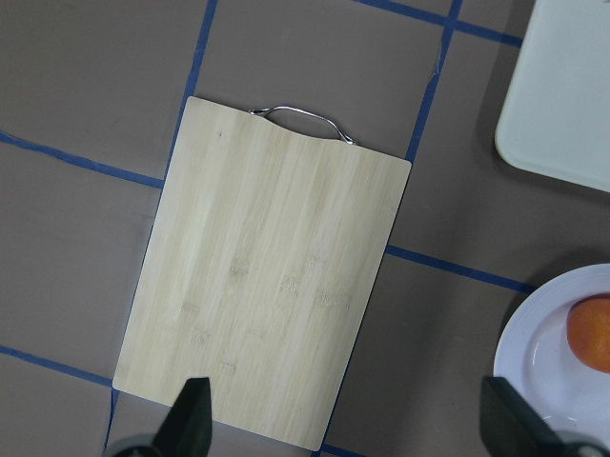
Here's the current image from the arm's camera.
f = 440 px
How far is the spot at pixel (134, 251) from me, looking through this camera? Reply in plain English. The camera is separated from the spot at pixel (134, 251) by 483 mm.
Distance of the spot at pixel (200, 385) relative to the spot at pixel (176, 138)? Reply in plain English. From the spot at pixel (176, 138) to the spot at pixel (200, 385) it is 369 mm.
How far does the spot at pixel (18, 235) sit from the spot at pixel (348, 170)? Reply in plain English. Measured in 3D, the distance from the spot at pixel (348, 170) to the spot at pixel (18, 235) is 371 mm.
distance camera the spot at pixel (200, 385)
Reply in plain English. The spot at pixel (200, 385) lies at roughly 140 mm from the camera.
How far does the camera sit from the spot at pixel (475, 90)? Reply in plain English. From where the picture was taken, the spot at pixel (475, 90) is about 448 mm away.
